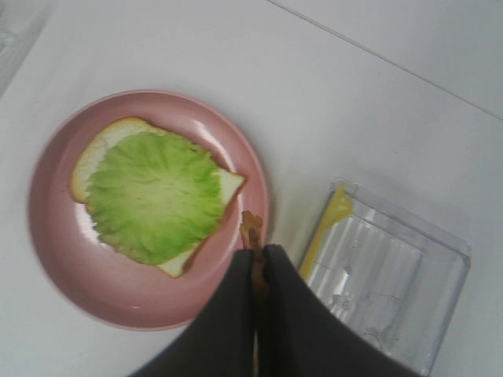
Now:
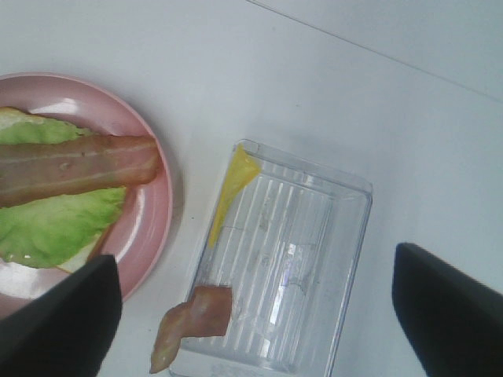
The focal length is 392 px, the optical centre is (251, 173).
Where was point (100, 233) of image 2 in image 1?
[198, 242]
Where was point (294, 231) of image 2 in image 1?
[378, 280]
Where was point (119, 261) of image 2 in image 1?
[205, 273]
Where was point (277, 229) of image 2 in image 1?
[361, 274]
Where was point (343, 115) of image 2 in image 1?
[447, 170]
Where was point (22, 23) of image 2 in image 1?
[161, 47]
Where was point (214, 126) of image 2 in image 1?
[313, 160]
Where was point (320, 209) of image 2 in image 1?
[409, 262]
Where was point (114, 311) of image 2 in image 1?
on the gripper
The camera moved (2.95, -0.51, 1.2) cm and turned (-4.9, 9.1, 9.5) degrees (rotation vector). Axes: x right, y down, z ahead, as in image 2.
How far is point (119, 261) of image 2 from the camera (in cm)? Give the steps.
Match in image 1: (205, 273)
Lens distortion: small
With the camera's turn undone = (205, 273) rotated by (4.9, -9.1, -9.5) degrees = (157, 252)
Shift in x = 157 − 119 = 38 px
Pixels from centre = 157 − 251 = -94 px
Depth = (focal length × move right − pixels from centre × move ahead) / shift = (392 × 2.95 − (-94) × 1.2) / 38 = (1156.4 − (-112.8)) / 38 = 1269.2 / 38 = 33.4 cm
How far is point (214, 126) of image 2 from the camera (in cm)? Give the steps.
Match in image 1: (313, 160)
Lens distortion: small
With the camera's turn undone = (313, 160) rotated by (4.9, -9.1, -9.5) degrees = (245, 122)
Shift in x = 245 − 214 = 31 px
Pixels from centre = 245 − 251 = -6 px
Depth = (focal length × move right − pixels from centre × move ahead) / shift = (392 × 2.95 − (-6) × 1.2) / 31 = (1156.4 − (-7.2)) / 31 = 1163.6 / 31 = 37.5 cm
